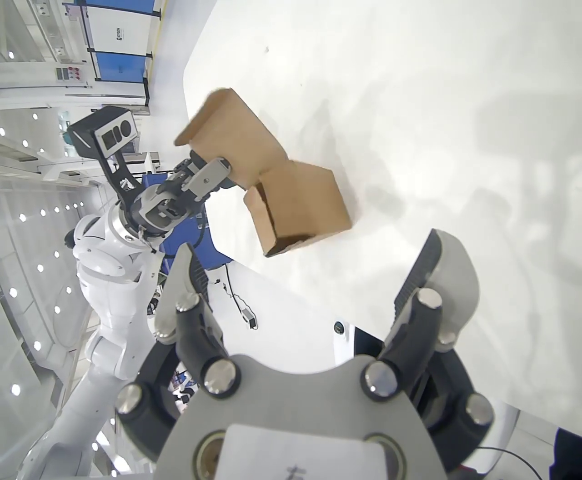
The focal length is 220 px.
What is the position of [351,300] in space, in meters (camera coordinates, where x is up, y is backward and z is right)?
(-0.096, -0.302, 0.074)

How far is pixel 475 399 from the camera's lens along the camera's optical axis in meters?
0.061

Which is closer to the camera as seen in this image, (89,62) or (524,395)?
(524,395)

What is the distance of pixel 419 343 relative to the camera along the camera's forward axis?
2.46 inches

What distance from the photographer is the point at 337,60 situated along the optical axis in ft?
0.775

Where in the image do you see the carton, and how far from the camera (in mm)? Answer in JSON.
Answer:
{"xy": [295, 209], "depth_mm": 218}

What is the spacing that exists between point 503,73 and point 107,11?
17.809 ft

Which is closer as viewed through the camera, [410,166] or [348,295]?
[410,166]

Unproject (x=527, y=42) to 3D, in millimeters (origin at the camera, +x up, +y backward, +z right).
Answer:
(122, -123, 147)

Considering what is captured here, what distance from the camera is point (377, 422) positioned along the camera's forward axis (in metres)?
0.050

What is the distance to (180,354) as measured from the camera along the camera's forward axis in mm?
68

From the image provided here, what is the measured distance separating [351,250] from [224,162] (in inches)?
7.27

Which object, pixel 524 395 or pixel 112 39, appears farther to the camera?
pixel 112 39

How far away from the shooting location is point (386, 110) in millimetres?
208

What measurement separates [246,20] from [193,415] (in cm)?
50.5

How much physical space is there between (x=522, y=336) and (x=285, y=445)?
0.704 ft

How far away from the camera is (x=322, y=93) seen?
10.35 inches

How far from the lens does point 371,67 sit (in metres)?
0.209
